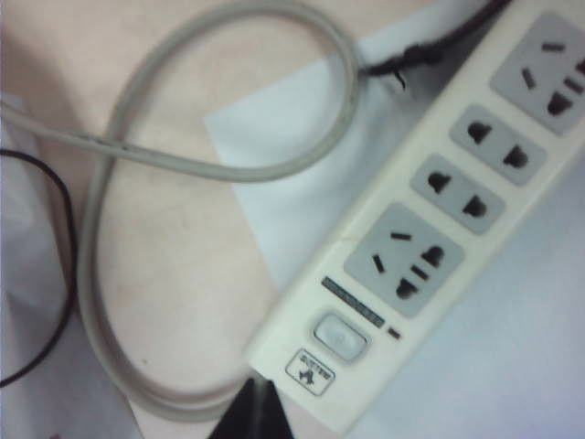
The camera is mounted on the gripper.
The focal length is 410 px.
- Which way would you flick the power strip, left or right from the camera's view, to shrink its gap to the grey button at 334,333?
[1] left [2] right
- 1
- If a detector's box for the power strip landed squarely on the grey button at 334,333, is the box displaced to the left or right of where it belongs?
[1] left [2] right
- 1
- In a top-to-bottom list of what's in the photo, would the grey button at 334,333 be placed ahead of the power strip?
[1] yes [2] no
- 2
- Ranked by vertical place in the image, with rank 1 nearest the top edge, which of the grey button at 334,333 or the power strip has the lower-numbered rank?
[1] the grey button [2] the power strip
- 2
